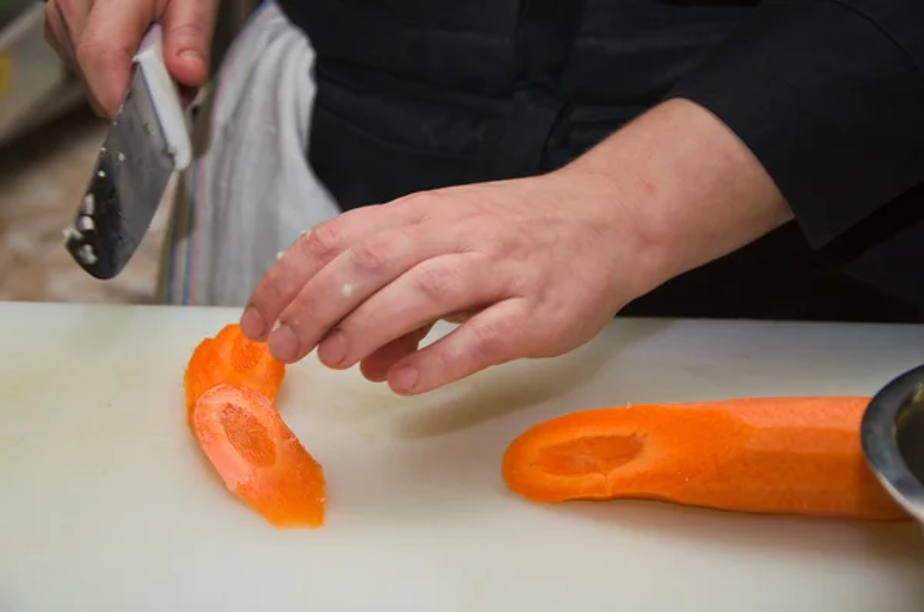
Estimate how far from the lens pixel (428, 514) is.
0.75 meters

What's the distance to the carrot at (709, 458) from the camera position?
0.73 meters

Range to the knife at (131, 165)?
0.81 meters

